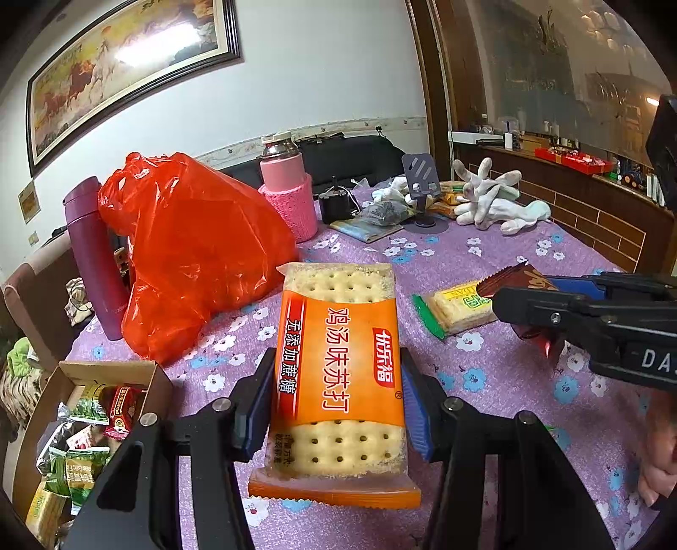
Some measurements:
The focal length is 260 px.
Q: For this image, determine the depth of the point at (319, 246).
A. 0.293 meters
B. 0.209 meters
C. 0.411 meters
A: C.
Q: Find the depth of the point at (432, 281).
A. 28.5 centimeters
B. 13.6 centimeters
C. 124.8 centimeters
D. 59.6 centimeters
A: A.
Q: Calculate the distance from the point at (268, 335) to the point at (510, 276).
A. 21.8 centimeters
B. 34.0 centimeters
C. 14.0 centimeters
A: A.
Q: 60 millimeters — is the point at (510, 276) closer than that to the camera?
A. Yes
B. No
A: B.
